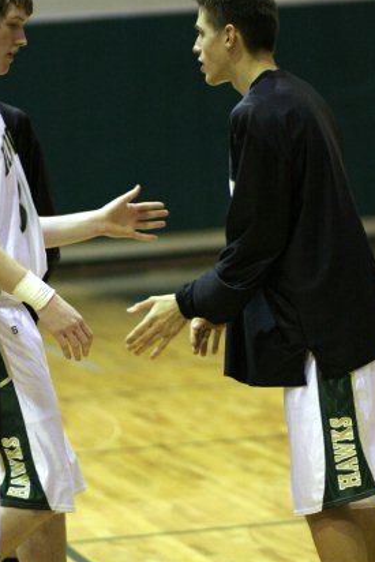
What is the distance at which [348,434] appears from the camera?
264 inches

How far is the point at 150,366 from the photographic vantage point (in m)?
17.9

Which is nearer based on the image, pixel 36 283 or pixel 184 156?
pixel 36 283

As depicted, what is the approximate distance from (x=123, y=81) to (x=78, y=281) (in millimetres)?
3323

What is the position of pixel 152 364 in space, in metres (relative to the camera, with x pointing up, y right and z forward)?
(-0.58, -0.24, 18.05)

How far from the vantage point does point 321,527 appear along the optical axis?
6776mm

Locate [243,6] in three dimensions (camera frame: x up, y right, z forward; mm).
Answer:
(727, 148, 6952)

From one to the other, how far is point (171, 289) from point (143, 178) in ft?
17.6

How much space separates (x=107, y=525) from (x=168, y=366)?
7.19m

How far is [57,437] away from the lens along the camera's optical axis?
23.1ft

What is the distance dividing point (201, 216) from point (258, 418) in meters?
15.2

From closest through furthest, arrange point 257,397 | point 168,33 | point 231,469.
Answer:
point 231,469, point 257,397, point 168,33

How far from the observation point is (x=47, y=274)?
305 inches

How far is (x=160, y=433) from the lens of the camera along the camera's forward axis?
14.0m

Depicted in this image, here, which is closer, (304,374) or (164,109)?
(304,374)

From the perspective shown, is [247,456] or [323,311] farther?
[247,456]

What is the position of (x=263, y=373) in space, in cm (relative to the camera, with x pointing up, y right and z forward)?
(-24, 20, 684)

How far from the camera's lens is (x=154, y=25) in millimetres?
29257

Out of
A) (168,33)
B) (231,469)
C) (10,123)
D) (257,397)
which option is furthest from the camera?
(168,33)

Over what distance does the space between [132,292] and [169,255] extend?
171 inches

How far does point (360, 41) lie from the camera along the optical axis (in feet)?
99.1

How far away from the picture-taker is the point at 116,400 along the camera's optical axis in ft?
52.2

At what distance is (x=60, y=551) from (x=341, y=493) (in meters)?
1.18
